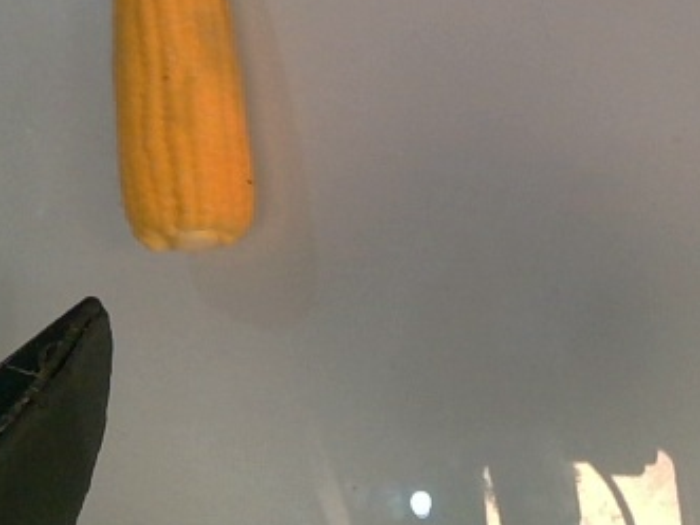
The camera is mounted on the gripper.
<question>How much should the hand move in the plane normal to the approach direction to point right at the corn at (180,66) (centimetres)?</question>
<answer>left by 8.7, then down by 6.5</answer>
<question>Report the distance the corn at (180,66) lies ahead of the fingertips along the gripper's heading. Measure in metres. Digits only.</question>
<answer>0.216</answer>
